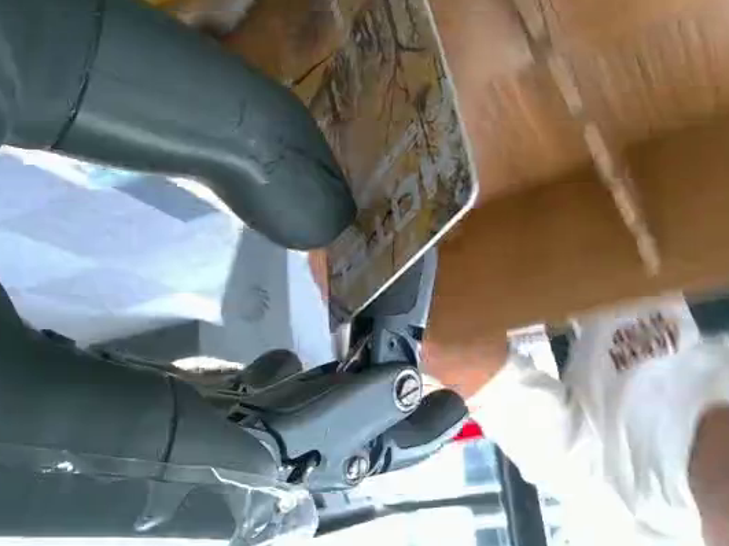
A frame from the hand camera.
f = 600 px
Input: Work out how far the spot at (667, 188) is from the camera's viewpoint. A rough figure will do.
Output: 22 centimetres.
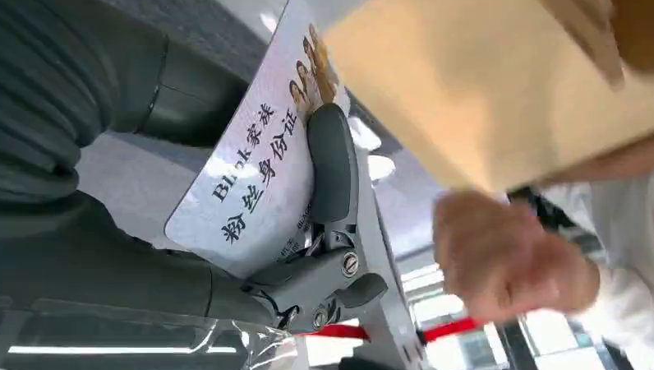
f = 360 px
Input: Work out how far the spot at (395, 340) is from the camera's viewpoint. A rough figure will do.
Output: 108 centimetres.
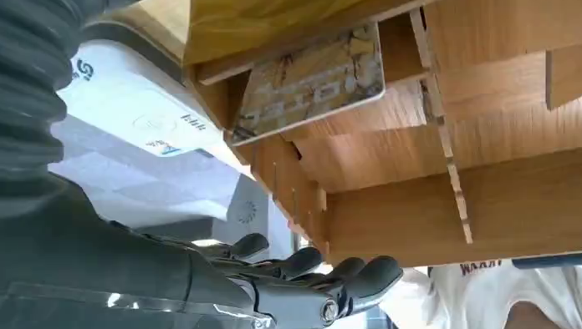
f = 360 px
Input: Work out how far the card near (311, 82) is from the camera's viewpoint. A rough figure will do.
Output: 13 centimetres.
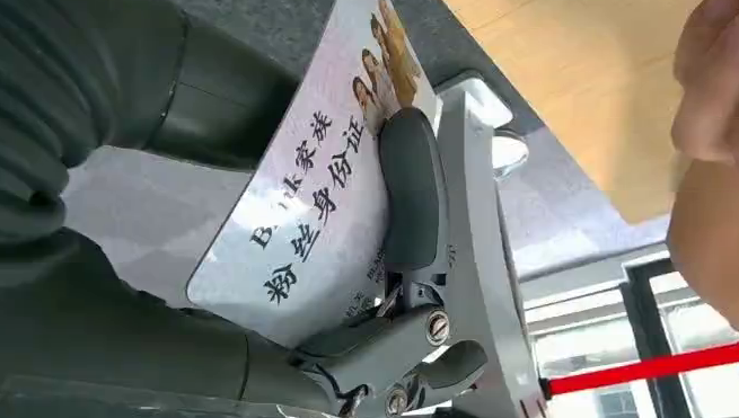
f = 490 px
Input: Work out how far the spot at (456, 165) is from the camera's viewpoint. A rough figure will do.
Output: 137 centimetres.
